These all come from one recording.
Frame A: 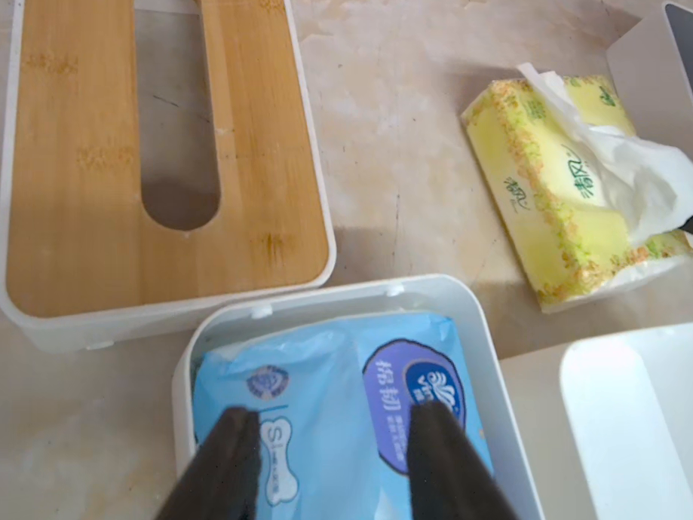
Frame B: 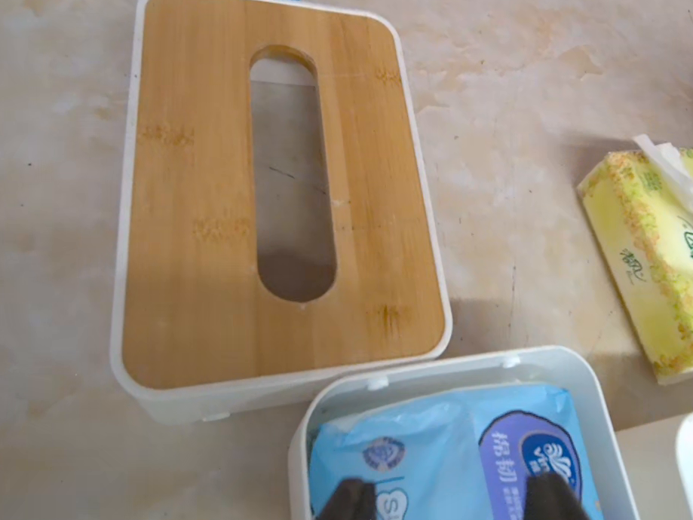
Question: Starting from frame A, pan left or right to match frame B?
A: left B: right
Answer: A

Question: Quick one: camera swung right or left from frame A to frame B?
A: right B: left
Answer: B

